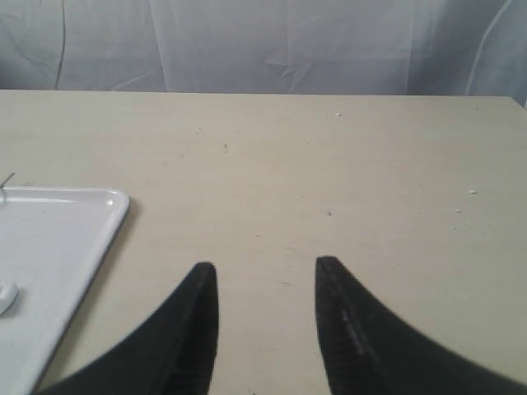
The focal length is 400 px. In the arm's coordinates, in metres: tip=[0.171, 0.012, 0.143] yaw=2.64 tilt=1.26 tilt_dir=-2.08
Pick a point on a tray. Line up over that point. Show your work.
Tray: at (78, 239)
Spot straight below the gripper: below the picture
Error right in the picture ≈ -0.166 m
Error up in the picture ≈ 0.194 m
Picture right, in the arm's axes = (cos(yaw), sin(yaw)) = (cos(2.64), sin(2.64)) = (-0.877, 0.481)
Picture up, in the arm's axes = (-sin(yaw), cos(yaw)) = (-0.481, -0.877)
Move = error right · picture right + error up · picture up = -0.166 · (-0.877, 0.481) + 0.194 · (-0.481, -0.877) = (0.052, -0.250) m
Goal = tip + move = (0.171, 0.012) + (0.052, -0.250) = (0.223, -0.238) m
Distance to move = √(0.052² + (-0.250)²) = 0.255 m
Lined up already (within 0.02 m)? 0.255 ≥ 0.02, so no
